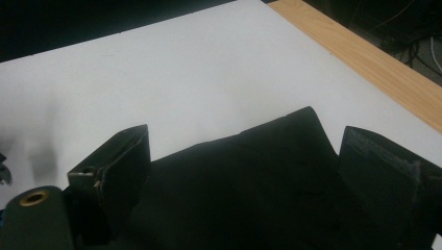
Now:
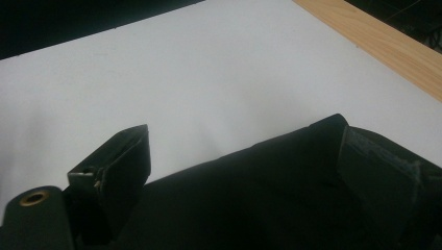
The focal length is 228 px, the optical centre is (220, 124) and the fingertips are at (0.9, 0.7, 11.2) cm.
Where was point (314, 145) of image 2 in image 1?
[289, 131]
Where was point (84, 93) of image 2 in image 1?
[94, 88]
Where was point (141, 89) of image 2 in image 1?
[144, 86]
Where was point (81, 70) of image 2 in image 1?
[91, 68]
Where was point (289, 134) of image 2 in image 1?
[268, 123]
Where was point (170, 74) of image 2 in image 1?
[169, 74]
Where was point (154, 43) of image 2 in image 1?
[156, 46]
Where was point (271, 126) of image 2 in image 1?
[254, 117]
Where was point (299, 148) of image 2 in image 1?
[276, 134]
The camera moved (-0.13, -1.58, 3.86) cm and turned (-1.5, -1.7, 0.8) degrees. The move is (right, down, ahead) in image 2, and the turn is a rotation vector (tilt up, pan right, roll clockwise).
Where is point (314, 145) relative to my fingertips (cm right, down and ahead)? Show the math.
Same point in image 1: (289, 131)
Lens distortion: small
Without the rotation = (289, 131) rotated by (1.5, 1.7, -0.8) degrees = (296, 124)
Disparity in y = 124 - 145 = -21 px
Pixels from centre = 124 - 124 = 0 px
Depth = (focal length * move down - pixels from centre * move ahead) / disparity = (228 * (-1.58) - 0 * 3.86) / (-21) = (-360.24 - 0) / (-21) = -360.24 / (-21) = 17.2 cm
Right of the camera = (x - centre x) * depth / focal length = (314 - 220) * 17.2 / 228 = 7.1 cm
Down from the camera = (y - centre y) * depth / focal length = (145 - 124) * 17.2 / 228 = 1.6 cm
Offset = (right, down, depth) - fingertips = (7.1, 1.6, 17.2) - (0.9, 0.7, 11.2) = (6.2, 0.9, 6.0) cm
Between the fingers? no
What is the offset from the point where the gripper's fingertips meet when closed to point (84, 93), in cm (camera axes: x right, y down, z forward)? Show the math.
Same point in image 1: (94, 88)
Lens distortion: small
Without the rotation = (94, 88) rotated by (1.5, 1.7, -0.8) degrees = (102, 84)
Disparity in x = 102 - 84 = 18 px
Pixels from centre = 102 - 220 = -118 px
Depth = (focal length * move right - pixels from centre * move ahead) / disparity = (228 * (-0.13) - (-118) * 3.86) / 18 = (-29.64 - (-455.48)) / 18 = 425.84 / 18 = 23.7 cm
Right of the camera: about -14.3 cm
Down from the camera: about -3.3 cm
Offset = (right, down, depth) - fingertips = (-14.3, -3.3, 23.7) - (0.9, 0.7, 11.2) = (-15.2, -4.0, 12.5) cm
Between the fingers? no
